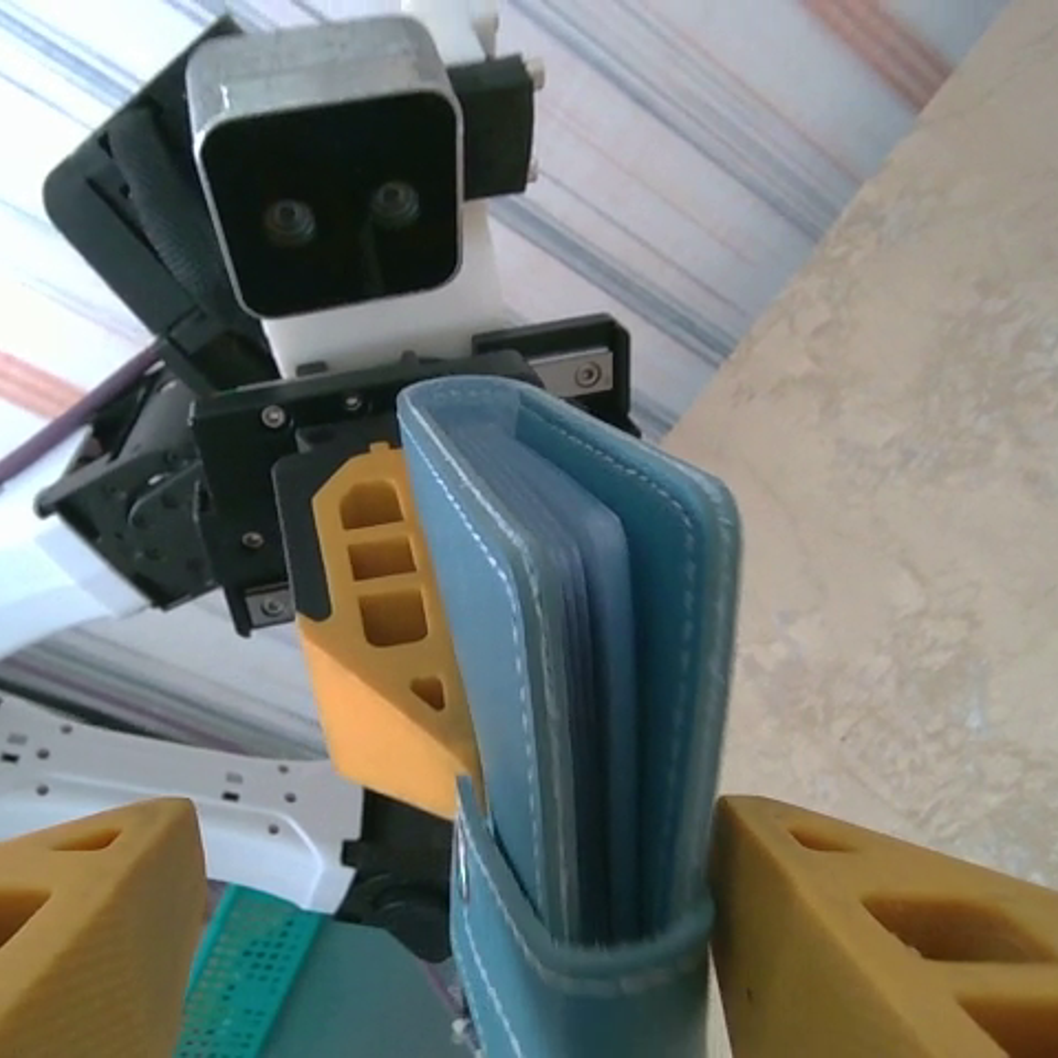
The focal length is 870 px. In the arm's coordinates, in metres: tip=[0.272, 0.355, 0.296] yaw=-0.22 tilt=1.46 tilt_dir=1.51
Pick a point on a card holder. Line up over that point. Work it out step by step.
Card holder: pixel (538, 979)
Where the gripper would land: (502, 855)
Offset right in the picture ~ 0.002 m
Offset up in the picture ~ -0.014 m
Picture right, in the arm's axes = (cos(yaw), sin(yaw)) = (cos(-0.22), sin(-0.22)) = (0.976, -0.218)
Picture up, in the arm's axes = (-sin(yaw), cos(yaw)) = (0.218, 0.976)
Move = offset right * picture right + offset up * picture up = 0.002 * (0.976, -0.218) + (-0.014) * (0.218, 0.976) = (-0.001, -0.014) m
Target = tip + move = (0.272, 0.355) + (-0.001, -0.014) = (0.271, 0.341) m
Distance to move = sqrt((-0.001)**2 + (-0.014)**2) = 0.014 m
Lined up to begin with (within 0.02 m)? 0.014 < 0.02, so yes
